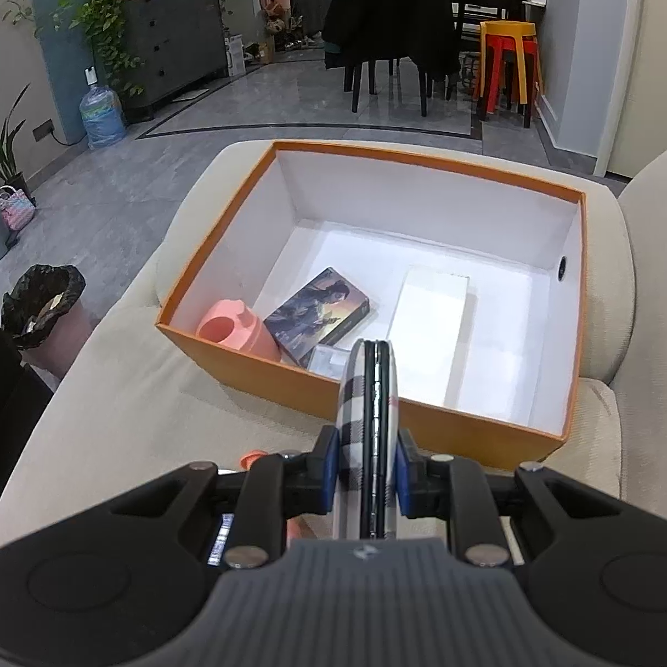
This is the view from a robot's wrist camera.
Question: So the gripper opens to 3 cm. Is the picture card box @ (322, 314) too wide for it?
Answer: yep

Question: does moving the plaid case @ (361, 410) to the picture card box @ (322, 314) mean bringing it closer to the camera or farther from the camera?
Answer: farther

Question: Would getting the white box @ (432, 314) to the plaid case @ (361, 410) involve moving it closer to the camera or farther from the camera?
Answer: closer

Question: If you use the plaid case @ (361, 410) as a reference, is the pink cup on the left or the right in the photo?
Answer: left

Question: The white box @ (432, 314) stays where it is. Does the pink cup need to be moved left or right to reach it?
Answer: right

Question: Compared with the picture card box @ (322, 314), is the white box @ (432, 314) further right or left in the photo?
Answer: right

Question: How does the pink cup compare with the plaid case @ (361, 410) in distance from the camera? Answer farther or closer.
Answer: farther

